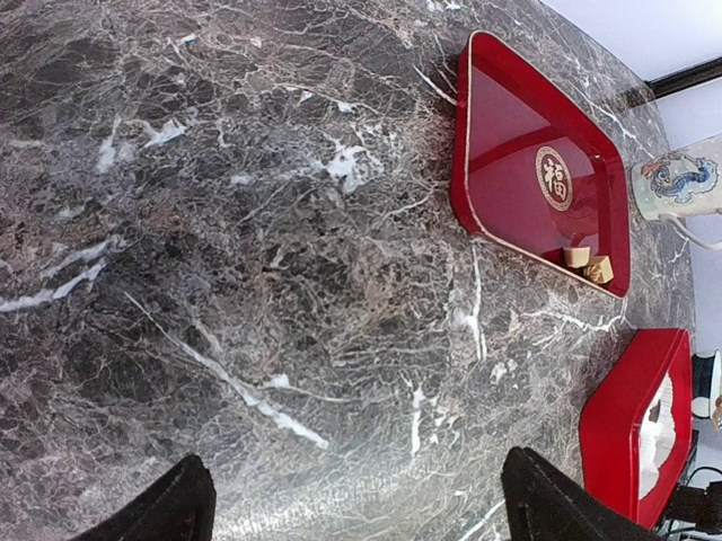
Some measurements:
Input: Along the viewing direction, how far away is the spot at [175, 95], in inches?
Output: 6 in
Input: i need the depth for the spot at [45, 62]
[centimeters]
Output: 12 cm
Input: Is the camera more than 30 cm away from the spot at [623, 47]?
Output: yes
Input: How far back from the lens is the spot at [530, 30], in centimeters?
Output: 31 cm
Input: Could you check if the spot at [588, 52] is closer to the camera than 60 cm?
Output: yes
